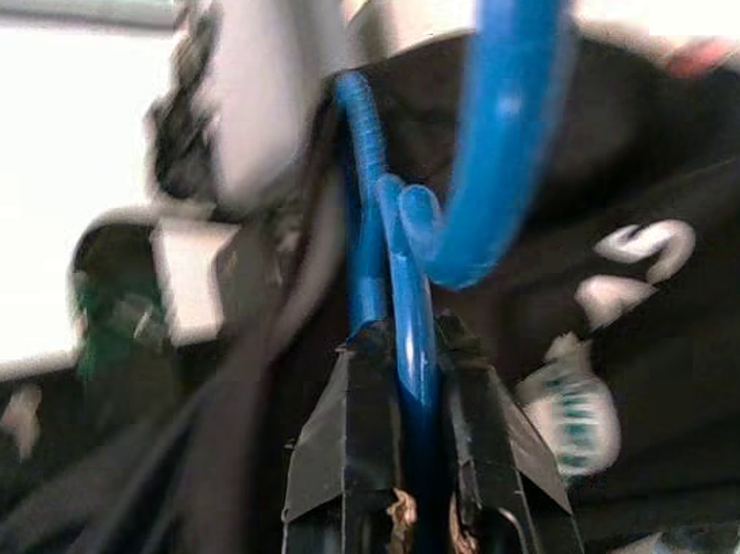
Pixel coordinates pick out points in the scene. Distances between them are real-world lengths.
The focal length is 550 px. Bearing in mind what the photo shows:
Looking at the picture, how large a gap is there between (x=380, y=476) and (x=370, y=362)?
21 mm

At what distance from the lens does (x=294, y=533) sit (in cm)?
6.5

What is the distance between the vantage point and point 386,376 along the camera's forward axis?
0.081m

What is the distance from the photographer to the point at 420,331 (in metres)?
0.084

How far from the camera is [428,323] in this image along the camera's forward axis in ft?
0.277

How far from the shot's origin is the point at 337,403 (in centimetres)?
7.7

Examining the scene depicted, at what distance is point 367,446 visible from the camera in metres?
0.069

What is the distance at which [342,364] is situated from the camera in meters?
0.084

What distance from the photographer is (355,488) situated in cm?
6.4

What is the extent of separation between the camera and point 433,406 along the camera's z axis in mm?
79

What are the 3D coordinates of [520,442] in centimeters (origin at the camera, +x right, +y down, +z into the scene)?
(1.9, 2.2, 7.2)

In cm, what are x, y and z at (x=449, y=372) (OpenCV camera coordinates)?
(1.2, 1.4, 8.0)

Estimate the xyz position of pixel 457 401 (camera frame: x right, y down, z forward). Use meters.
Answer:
(0.012, 0.017, 0.075)
